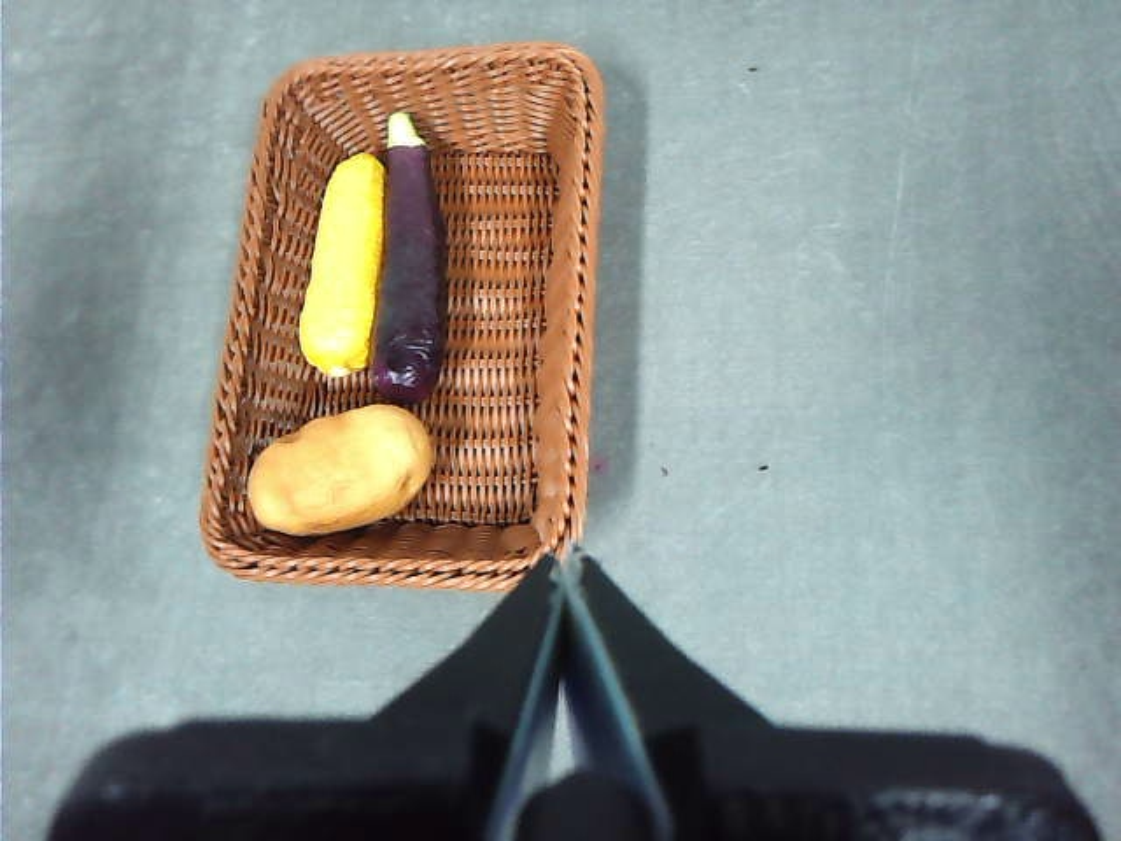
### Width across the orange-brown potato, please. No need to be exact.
6 cm

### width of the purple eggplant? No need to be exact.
3 cm

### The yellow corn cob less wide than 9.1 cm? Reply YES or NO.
YES

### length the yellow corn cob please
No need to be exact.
13 cm

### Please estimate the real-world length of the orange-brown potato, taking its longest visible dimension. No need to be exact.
9 cm

